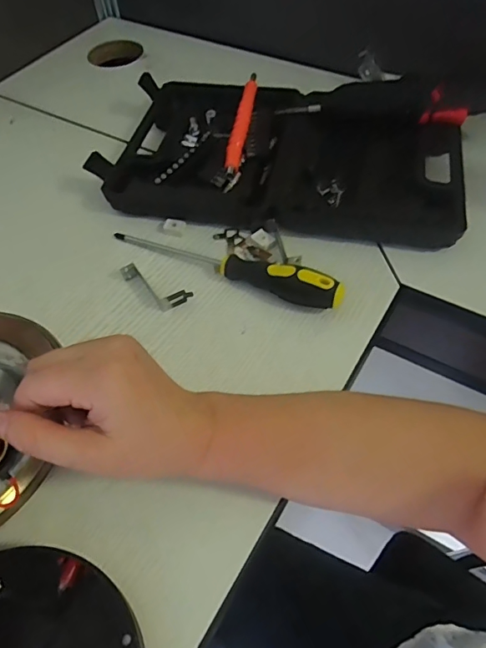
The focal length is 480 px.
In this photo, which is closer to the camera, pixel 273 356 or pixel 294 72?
pixel 273 356

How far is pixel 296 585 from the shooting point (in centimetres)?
51.0

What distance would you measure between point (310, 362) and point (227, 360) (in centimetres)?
6.5

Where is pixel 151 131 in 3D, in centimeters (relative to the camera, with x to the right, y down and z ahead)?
(-10.5, -22.1, 54.6)

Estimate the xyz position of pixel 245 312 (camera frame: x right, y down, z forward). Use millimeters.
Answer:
(2, -10, 401)

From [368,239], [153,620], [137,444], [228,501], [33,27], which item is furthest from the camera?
[33,27]

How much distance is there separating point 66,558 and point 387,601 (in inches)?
14.33

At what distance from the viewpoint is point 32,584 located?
26.9cm

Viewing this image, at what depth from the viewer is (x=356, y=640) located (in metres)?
0.481

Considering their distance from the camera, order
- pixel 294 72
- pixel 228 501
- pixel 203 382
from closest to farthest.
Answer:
pixel 228 501, pixel 203 382, pixel 294 72

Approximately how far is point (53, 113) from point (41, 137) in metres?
0.044

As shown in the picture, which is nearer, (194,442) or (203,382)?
(194,442)

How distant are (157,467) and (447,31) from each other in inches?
24.87

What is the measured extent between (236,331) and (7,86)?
513 millimetres

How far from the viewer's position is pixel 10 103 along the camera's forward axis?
23.90 inches

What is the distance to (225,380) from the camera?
36.9cm

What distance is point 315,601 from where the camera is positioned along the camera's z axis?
503 mm

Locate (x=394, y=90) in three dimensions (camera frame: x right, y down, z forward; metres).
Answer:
(0.157, -0.242, 0.494)

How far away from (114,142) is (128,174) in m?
0.108

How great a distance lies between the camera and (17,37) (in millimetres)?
709

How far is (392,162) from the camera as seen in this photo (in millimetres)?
458

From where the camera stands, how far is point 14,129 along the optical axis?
58.2cm

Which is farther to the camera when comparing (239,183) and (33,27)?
(33,27)
